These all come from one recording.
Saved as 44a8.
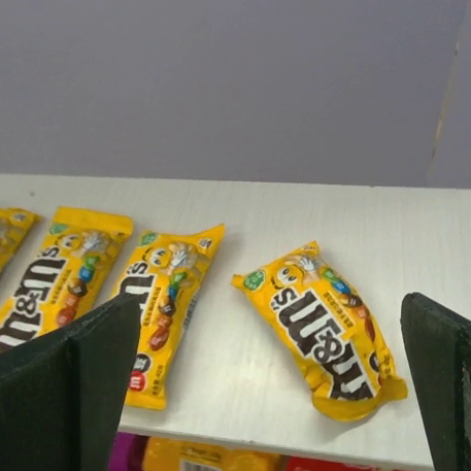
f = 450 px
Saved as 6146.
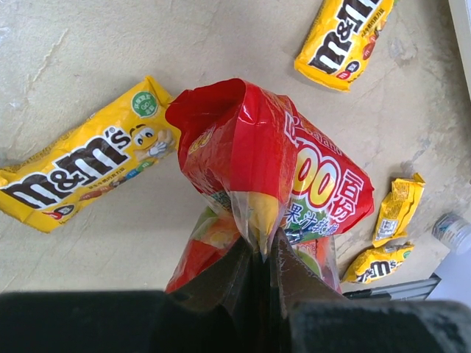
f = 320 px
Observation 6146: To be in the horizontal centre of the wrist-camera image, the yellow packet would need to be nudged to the right.
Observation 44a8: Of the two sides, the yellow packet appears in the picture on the right.
